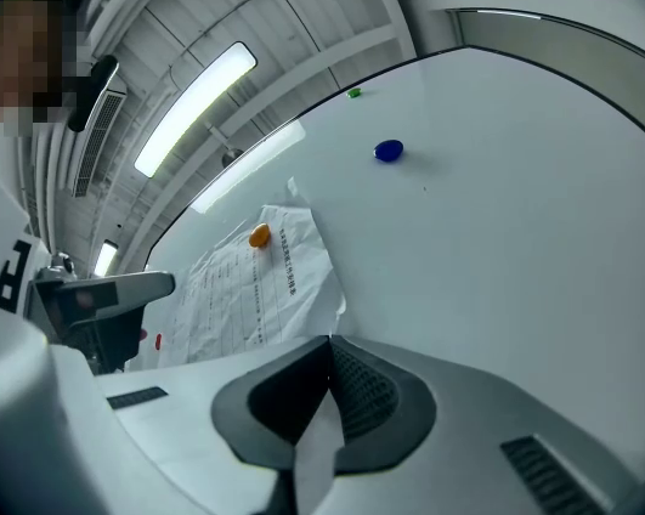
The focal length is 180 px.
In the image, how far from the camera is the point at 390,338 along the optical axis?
0.321 ft

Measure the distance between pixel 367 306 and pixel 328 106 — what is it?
37.2 cm

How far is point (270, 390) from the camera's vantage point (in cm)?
6.8

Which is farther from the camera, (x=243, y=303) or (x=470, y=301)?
(x=243, y=303)

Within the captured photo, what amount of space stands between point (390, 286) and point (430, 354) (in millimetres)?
46

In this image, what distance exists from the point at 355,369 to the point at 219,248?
232 millimetres

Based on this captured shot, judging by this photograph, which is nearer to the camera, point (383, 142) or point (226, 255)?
point (383, 142)

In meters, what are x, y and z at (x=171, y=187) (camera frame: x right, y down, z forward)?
(-1.525, -0.661, 1.477)

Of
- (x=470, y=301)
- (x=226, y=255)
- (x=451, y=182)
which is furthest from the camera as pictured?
(x=226, y=255)

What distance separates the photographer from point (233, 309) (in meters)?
0.169

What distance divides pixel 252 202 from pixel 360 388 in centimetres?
25.2

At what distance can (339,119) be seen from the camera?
0.239 meters

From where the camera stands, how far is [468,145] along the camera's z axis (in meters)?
0.115

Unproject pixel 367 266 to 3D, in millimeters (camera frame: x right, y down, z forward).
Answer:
(31, 7, 124)

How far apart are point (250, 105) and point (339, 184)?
5.020 feet

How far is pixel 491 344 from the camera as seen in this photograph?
2.71 inches

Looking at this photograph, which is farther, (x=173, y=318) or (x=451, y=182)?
(x=173, y=318)

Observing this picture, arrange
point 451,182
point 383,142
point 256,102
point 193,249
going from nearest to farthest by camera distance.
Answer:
1. point 451,182
2. point 383,142
3. point 193,249
4. point 256,102

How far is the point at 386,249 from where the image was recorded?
0.397ft

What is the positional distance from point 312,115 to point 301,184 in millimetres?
217

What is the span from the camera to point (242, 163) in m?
0.374

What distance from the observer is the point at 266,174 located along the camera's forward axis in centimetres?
26.9

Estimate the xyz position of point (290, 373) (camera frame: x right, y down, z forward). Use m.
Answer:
(-0.015, 0.054, 0.079)
